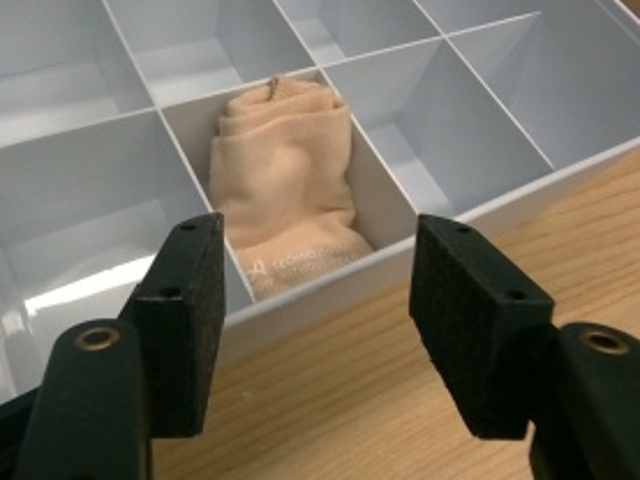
Please tell me the depth of the organiser at pixel (x=592, y=132) as seen from the camera. Give it in centimetres.
The distance from the camera to the organiser at pixel (x=592, y=132) is 22.6cm.
If I'm looking through this camera, how far away is the surface at (x=285, y=400), in centimetres?
Judging by eye, the surface at (x=285, y=400) is 18.2cm from the camera.
Depth estimate for the surface at (x=1, y=308), please. Give it in centimetres.
The range from the camera to the surface at (x=1, y=308) is 12.6cm.
From where the camera stands, is the surface at (x=331, y=183) or the surface at (x=121, y=15) closer?
Of the surface at (x=331, y=183) and the surface at (x=121, y=15), the camera is closer to the surface at (x=331, y=183).
Camera-to-surface at (x=266, y=26) range, in centimetres?
Relative to the camera, the surface at (x=266, y=26) sits at a depth of 20.2cm.
Please verify whether the lens is less than 40cm from the surface at (x=269, y=252). (Y/N)
Y
